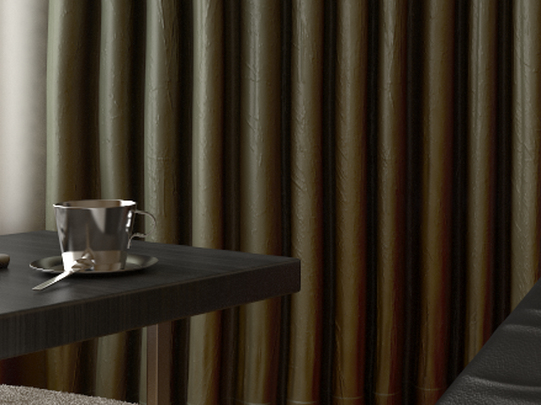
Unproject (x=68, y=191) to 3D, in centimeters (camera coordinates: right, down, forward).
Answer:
(-41, -3, 228)

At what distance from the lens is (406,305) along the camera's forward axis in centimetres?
236

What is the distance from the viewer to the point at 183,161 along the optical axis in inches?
89.7

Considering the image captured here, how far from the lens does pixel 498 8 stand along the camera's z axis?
226 cm

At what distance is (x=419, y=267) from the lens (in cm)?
232

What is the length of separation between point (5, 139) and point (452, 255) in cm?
95

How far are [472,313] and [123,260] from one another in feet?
3.79

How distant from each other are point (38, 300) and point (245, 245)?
1.09 meters

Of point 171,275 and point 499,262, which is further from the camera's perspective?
point 499,262

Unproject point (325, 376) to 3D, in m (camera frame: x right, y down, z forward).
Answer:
(0.12, 0.36, 2.33)

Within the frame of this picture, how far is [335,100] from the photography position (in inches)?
88.1

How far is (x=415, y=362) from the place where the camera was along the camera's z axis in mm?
2353

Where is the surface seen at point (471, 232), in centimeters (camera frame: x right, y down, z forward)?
(43, 6, 230)

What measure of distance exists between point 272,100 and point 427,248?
45cm

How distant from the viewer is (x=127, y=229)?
4.40 ft

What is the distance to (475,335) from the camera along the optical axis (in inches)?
91.3

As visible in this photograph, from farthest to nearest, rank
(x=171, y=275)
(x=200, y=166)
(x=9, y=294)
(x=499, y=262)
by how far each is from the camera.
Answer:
(x=499, y=262), (x=200, y=166), (x=171, y=275), (x=9, y=294)

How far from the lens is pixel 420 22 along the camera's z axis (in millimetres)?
2265

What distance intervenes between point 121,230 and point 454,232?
118 centimetres

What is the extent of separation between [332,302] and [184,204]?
0.37 meters

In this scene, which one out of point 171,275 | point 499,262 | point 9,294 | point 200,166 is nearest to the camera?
point 9,294

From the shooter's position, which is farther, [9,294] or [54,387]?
[54,387]
